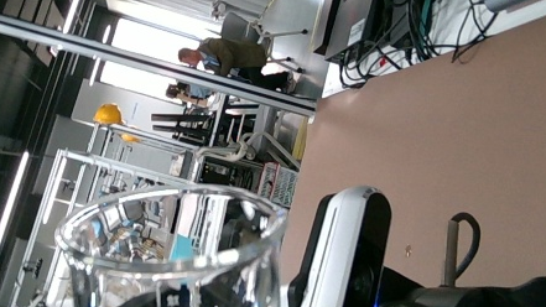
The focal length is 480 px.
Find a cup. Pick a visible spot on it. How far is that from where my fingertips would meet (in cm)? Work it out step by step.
Where the fingertips would meet: pixel (198, 280), depth ≈ 16.4 cm
Cup: pixel (175, 265), depth ≈ 9.4 cm
Forward = object depth - fingertip depth = 9.4 - 16.4 = -7.0 cm
Right of the fingertips ≈ 0.0 cm
Down from the fingertips ≈ -2.9 cm
Straight-line distance = √(forward² + right² + down²) = √((-7.0)² + 0.0² + (-2.9)²) = 7.6 cm
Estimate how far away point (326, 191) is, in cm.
110.9
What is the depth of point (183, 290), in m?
0.093
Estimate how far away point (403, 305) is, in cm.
10.7
